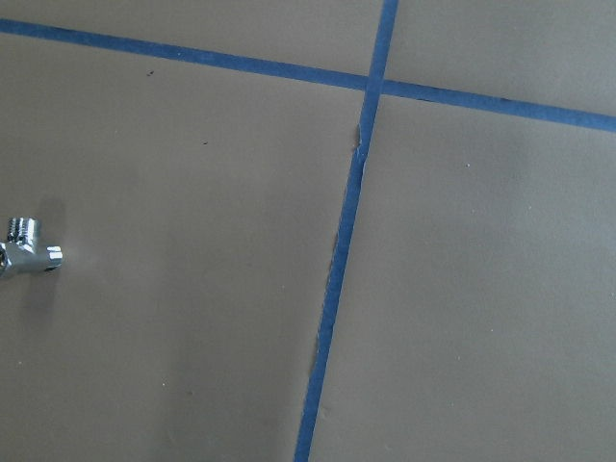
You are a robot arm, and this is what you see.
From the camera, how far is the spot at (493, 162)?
The depth is 311 mm.
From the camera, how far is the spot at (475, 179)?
The depth is 312 mm.
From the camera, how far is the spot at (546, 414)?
The depth is 308 mm.
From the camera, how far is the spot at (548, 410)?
The depth is 308 mm.
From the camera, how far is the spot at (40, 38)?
The depth is 336 mm.
